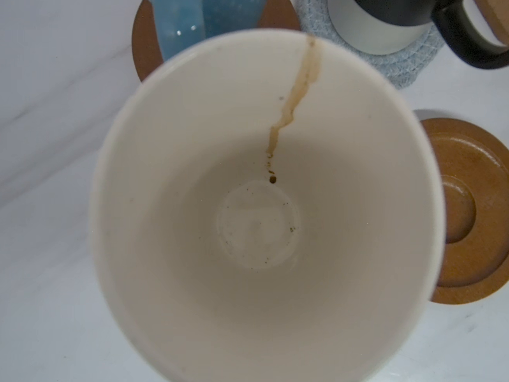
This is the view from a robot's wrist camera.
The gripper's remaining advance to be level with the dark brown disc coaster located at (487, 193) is 0.089 metres.
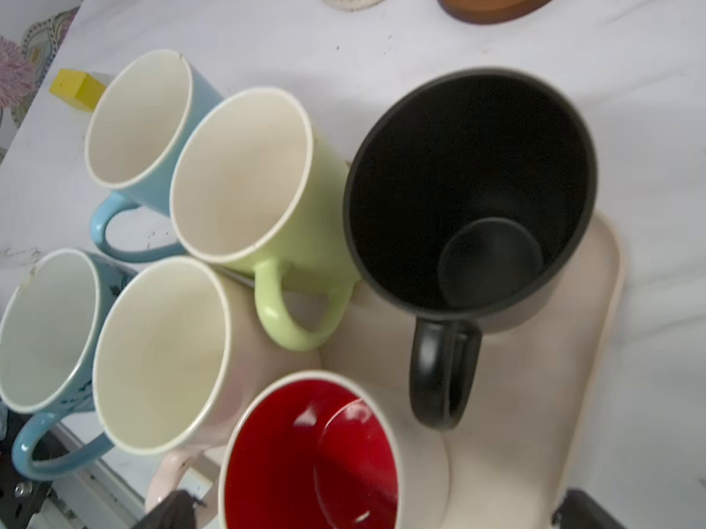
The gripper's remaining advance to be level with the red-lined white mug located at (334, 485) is 0.096 metres.
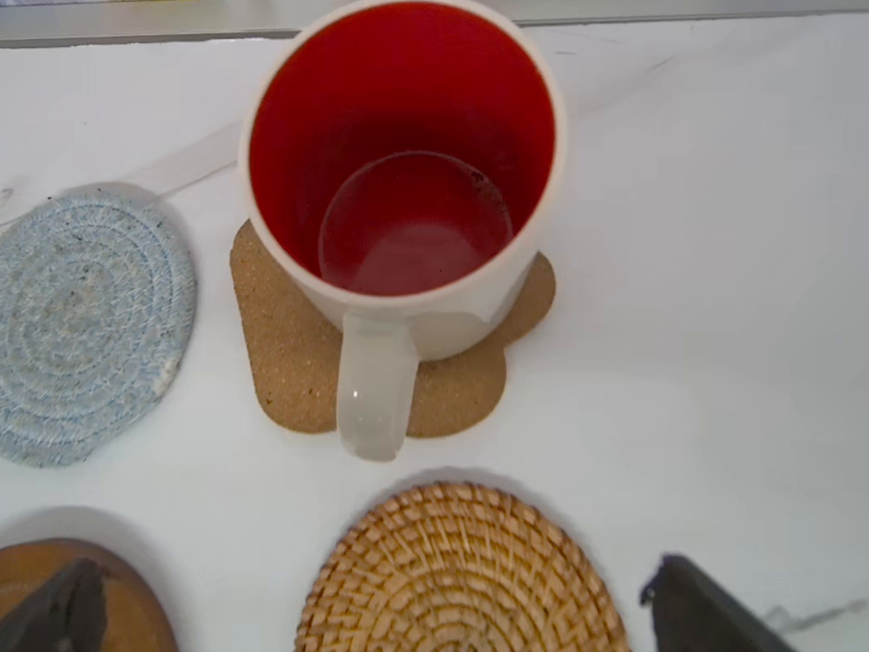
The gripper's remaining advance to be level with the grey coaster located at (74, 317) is 0.131 metres.
